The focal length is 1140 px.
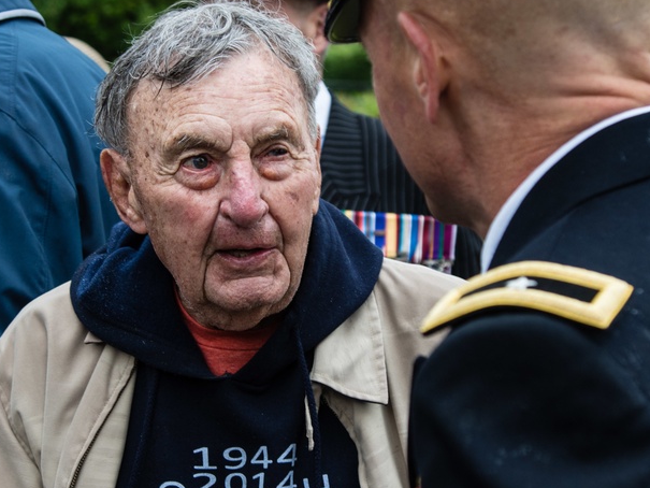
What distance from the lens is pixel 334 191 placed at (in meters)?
3.45

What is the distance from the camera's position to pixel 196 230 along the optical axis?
2.30 metres

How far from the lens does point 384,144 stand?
357cm

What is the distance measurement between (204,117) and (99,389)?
1.89 feet

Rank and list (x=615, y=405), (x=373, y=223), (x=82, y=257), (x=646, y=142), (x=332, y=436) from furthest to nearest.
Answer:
(x=373, y=223)
(x=82, y=257)
(x=332, y=436)
(x=646, y=142)
(x=615, y=405)

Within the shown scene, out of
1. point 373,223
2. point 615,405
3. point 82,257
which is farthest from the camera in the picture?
point 373,223

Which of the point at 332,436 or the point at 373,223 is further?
the point at 373,223

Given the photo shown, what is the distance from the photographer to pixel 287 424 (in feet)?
7.20

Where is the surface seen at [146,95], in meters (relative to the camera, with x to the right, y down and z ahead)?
(-0.37, -0.31, 2.35)

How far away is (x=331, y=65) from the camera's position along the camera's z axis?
118 ft

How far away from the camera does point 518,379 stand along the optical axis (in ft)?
3.90

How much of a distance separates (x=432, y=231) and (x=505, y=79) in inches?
79.8

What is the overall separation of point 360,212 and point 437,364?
2.16m

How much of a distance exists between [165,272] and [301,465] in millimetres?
516

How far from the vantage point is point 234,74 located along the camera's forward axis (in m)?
2.32

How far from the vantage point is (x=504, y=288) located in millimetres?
1243

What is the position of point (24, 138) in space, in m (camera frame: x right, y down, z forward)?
(-0.65, -0.23, 2.46)

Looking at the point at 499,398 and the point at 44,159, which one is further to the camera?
the point at 44,159

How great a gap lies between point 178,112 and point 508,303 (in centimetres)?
123

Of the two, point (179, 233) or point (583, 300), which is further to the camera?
point (179, 233)

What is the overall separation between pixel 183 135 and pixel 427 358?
3.62 feet

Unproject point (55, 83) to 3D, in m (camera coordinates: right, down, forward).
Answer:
(-0.63, -0.37, 2.64)

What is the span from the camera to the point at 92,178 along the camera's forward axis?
8.71ft
